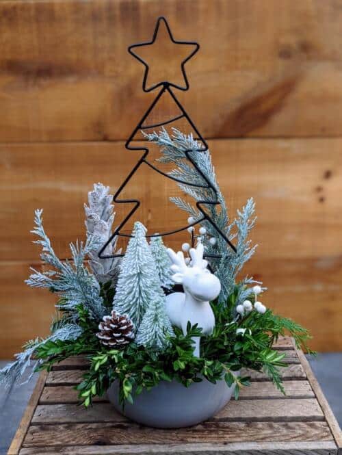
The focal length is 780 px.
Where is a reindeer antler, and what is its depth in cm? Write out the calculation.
Position in the image: (198, 256)
Edge pixels: (197, 243), (201, 268)
Apparent size = √((201 − 197)² + (268 − 243)²) = 25 px
Real size ≈ 3.5 cm
Depth = focal length × real size / apparent size = 780 × 3.5 / 25 = 109.2 cm
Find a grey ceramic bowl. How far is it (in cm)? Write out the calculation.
Position in the image: (174, 404)
Edge pixels: (115, 408), (229, 398)
Apparent size = √((229 − 115)² + (408 − 398)²) = 114 px
Real size ≈ 16.1 cm
Depth = focal length × real size / apparent size = 780 × 16.1 / 114 = 110.2 cm
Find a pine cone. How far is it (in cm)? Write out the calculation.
Position in the image: (115, 330)
Edge pixels: (97, 336), (133, 323)
Apparent size = √((133 − 97)² + (336 − 323)²) = 38 px
Real size ≈ 5.3 cm
Depth = focal length × real size / apparent size = 780 × 5.3 / 38 = 108.8 cm
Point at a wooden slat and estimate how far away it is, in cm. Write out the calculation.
Position in the image: (171, 435)
Edge pixels: (26, 438), (330, 432)
Apparent size = √((330 − 26)² + (438 − 432)²) = 304 px
Real size ≈ 43.5 cm
Depth = focal length × real size / apparent size = 780 × 43.5 / 304 = 111.6 cm
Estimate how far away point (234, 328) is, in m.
1.148
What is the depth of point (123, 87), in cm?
174.5
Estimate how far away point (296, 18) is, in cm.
172.3
